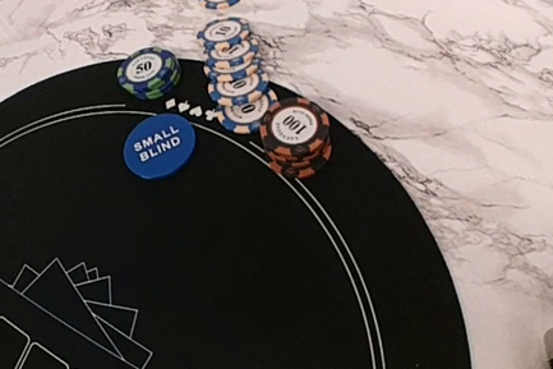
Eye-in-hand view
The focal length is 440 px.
With 12 o'clock as straight ahead, which is closer to the direction of the marble for a viewer in front of the camera looking back at it: 9 o'clock or 3 o'clock? Return JSON.
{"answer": "9 o'clock"}
Quick one: tapping the blue disc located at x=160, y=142 to move it nearer the marble. left or right side, as seen in the image? Return JSON.
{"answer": "left"}
To put the blue disc dead centre, is aiming the camera a bit more to the left the correct fix? Return JSON.
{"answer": "yes"}
